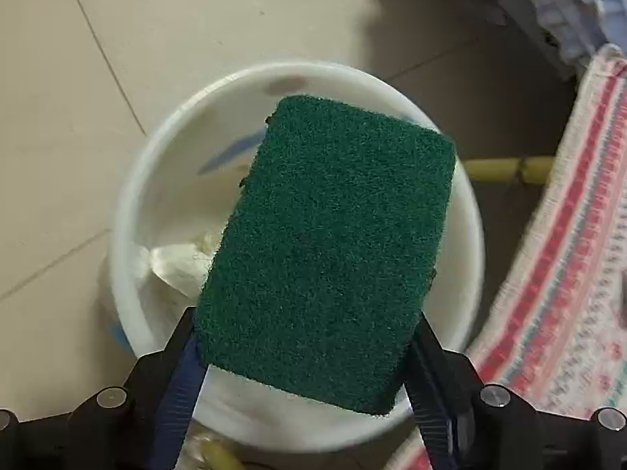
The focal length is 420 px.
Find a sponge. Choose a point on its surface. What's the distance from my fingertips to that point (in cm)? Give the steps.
Where the fingertips would meet: pixel (305, 318), depth ~ 13.1 cm
Sponge: pixel (323, 266), depth ~ 10.3 cm
Forward = object depth - fingertip depth = 10.3 - 13.1 = -2.8 cm
Right of the fingertips ~ 0.5 cm
Down from the fingertips ~ -2.1 cm
Total distance = sqrt(forward**2 + right**2 + down**2) = sqrt((-2.8)**2 + 0.5**2 + (-2.1)**2) = 3.5 cm
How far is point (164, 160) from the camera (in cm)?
16.9
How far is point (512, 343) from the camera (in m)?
0.199
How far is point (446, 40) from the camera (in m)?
0.659
